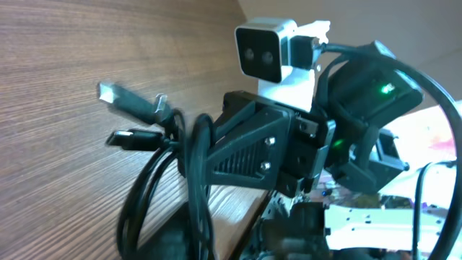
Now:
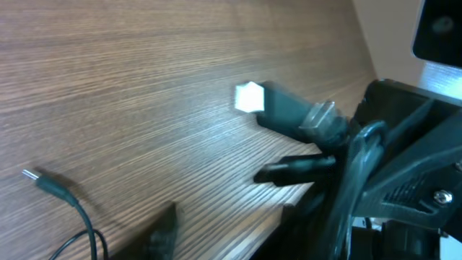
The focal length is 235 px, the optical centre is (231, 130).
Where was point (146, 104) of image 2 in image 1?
[47, 134]
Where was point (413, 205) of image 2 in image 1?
[249, 177]
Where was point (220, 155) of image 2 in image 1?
[134, 174]
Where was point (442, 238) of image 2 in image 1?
[325, 210]
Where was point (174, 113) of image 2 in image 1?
[80, 140]
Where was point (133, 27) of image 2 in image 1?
[27, 62]
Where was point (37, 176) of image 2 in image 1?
out of view
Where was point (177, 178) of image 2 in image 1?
[89, 202]
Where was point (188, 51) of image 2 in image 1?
[91, 81]
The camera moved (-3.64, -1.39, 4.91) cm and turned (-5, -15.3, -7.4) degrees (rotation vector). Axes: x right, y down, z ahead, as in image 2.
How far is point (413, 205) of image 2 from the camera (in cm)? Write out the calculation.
Same point in image 1: (249, 177)
Lens distortion: small
Corrected for the turn = (249, 177) rotated by (5, 15.3, 7.4) degrees = (309, 164)
Parallax in x = 309 − 413 = -104 px
Pixels from centre = 309 − 231 = 78 px
Depth = (focal length × move right − pixels from centre × move ahead) ÷ parallax = (235 × (-3.64) − 78 × 4.91) ÷ (-104) = (-855.4 − 382.98) ÷ (-104) = -1238.38 ÷ (-104) = 11.9 cm
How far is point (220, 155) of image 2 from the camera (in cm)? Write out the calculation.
Same point in image 1: (134, 174)
Lens distortion: small
Corrected for the turn = (134, 174) rotated by (5, 15.3, 7.4) degrees = (199, 143)
Parallax in x = 199 − 220 = -21 px
Pixels from centre = 199 − 231 = -32 px
Depth = (focal length × move right − pixels from centre × move ahead) ÷ parallax = (235 × (-3.64) − (-32) × 4.91) ÷ (-21) = (-855.4 − (-157.12)) ÷ (-21) = -698.28 ÷ (-21) = 33.3 cm
